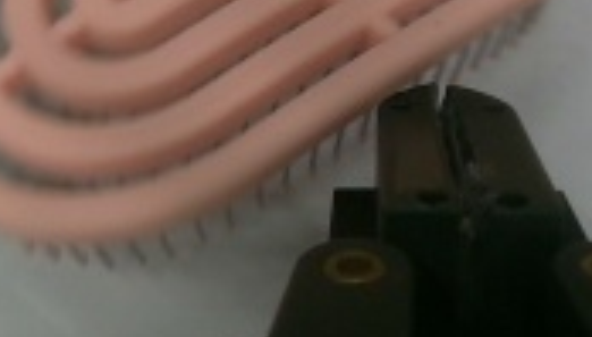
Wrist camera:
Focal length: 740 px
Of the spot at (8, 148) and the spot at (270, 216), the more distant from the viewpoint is the spot at (270, 216).
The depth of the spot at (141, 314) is 12.3 cm.
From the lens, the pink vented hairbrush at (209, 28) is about 11.0 cm away.
